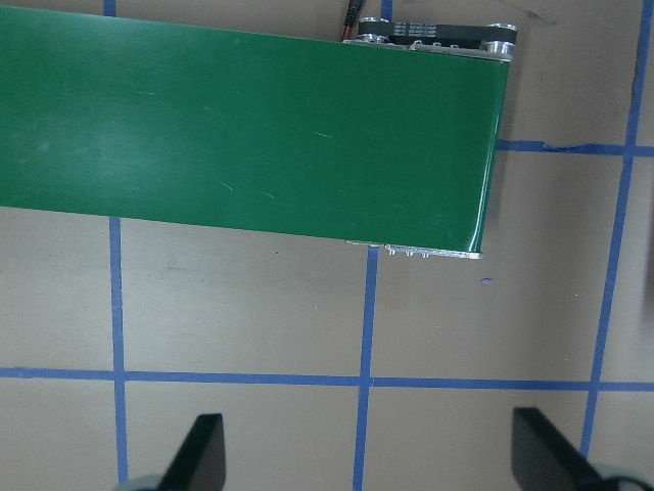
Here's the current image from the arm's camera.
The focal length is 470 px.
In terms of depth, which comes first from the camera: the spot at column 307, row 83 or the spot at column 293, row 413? Going with the spot at column 307, row 83.
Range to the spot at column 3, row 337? The depth is 45.8 centimetres.
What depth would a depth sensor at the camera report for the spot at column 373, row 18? It's 38.0 centimetres away.
